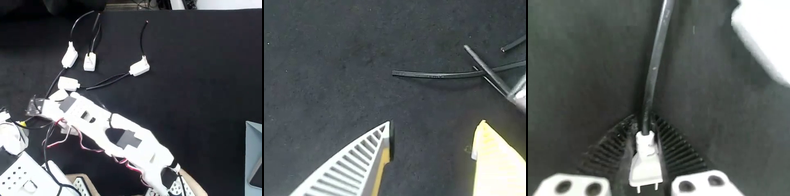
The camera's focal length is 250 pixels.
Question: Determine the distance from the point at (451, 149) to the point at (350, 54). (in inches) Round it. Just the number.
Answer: 5

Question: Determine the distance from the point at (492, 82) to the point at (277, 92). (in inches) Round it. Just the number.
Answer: 9

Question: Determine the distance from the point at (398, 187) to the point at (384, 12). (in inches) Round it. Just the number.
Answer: 7

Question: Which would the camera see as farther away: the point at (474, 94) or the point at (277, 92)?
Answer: point at (277, 92)

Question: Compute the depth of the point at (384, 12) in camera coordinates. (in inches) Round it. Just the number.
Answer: 10

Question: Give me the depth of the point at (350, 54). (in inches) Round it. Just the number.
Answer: 10

